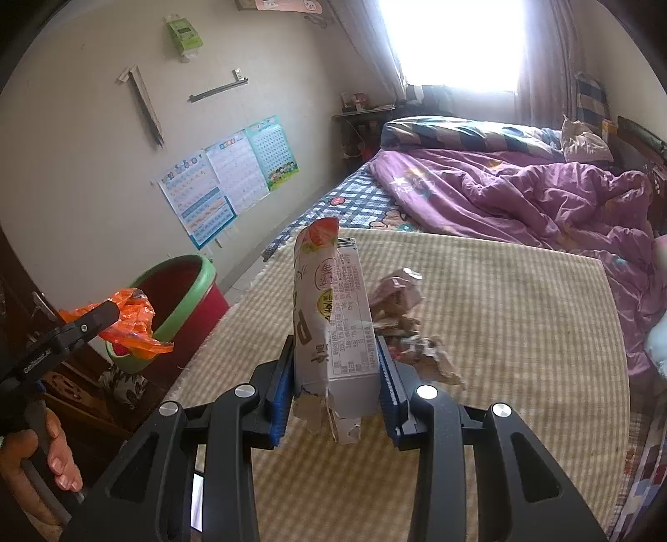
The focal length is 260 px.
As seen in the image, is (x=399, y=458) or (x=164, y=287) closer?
(x=399, y=458)

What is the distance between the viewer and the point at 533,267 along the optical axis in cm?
26.2

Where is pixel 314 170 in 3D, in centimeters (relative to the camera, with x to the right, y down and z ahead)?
(-20.0, -107.0, 232.1)

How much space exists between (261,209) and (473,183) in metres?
1.546

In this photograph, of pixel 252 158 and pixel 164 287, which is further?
pixel 252 158

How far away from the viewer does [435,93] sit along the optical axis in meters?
1.912

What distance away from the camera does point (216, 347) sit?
12.03 inches

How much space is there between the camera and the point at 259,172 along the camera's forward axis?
1.817 m

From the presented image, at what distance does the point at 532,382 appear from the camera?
17.2 cm

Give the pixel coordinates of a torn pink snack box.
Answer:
(334,317)

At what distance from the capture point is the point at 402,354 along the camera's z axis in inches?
7.42

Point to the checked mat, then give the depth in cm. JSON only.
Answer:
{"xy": [500, 317], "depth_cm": 23.3}

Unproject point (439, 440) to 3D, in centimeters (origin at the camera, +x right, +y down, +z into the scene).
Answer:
(2.7, 4.1, 5.3)

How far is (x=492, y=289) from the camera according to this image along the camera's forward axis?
0.262 metres

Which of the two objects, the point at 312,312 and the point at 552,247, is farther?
the point at 552,247

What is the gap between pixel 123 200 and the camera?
1.024m

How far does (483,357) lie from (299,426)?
0.611 ft

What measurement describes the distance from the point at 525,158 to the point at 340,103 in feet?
7.170

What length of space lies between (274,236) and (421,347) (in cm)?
203.5
